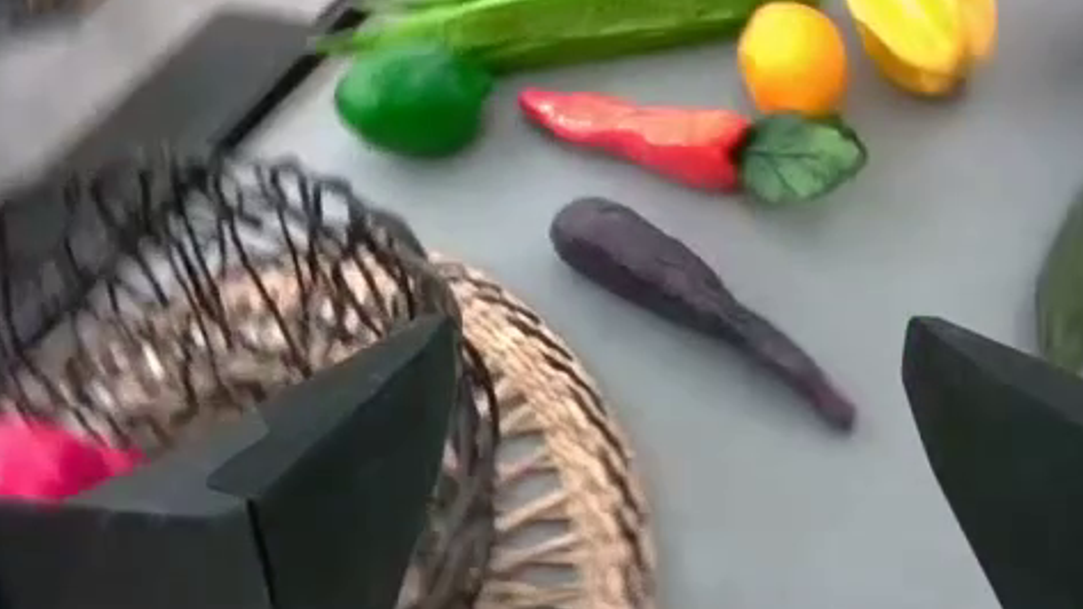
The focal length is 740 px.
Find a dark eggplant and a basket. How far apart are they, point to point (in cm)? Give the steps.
Dark eggplant: pixel (692, 296), depth ≈ 32.2 cm
Basket: pixel (175, 314), depth ≈ 34.9 cm
Offset across the image ≈ 24.2 cm
Depth offset = 34.9 − 32.2 = 2.7 cm
Distance = √(offset across the image² + depth offset²) = √(24.2² + 2.7²) = 24.4 cm
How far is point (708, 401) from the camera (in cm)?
31.8
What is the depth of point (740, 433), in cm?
30.7
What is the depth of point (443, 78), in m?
0.422
